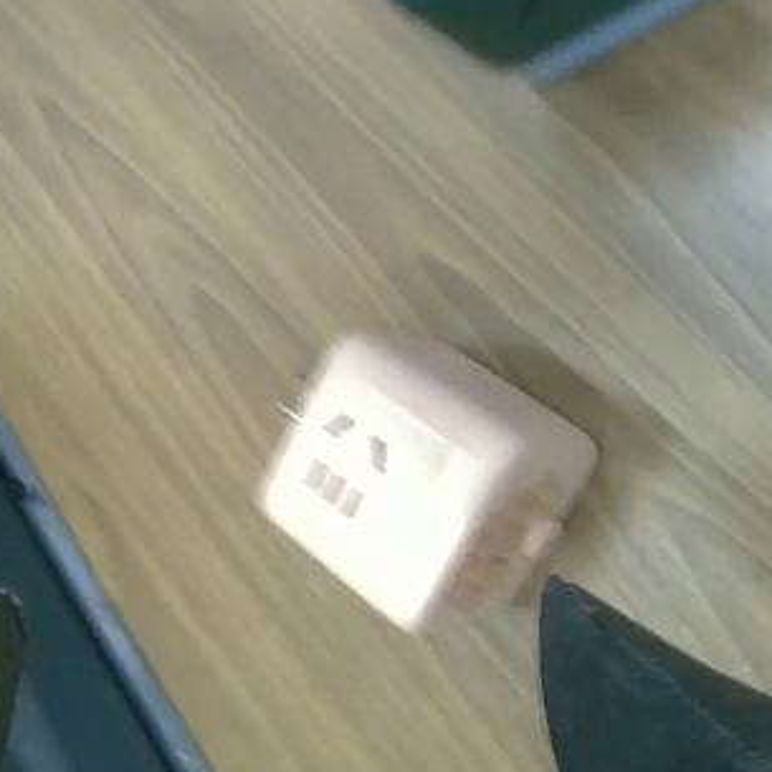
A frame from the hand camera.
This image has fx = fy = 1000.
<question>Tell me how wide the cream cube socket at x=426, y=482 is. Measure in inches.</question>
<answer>3.0</answer>
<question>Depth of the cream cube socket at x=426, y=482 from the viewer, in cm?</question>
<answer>23.3</answer>
